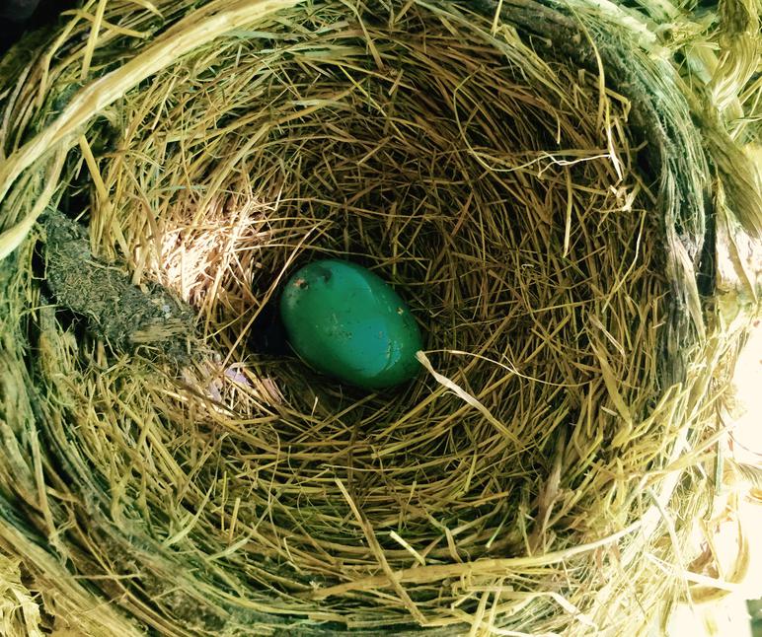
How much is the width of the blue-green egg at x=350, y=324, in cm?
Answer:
~2.0 cm.
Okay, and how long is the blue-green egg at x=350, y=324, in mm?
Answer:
~28 mm.
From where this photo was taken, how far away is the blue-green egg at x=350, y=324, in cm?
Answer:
~18.0 cm.
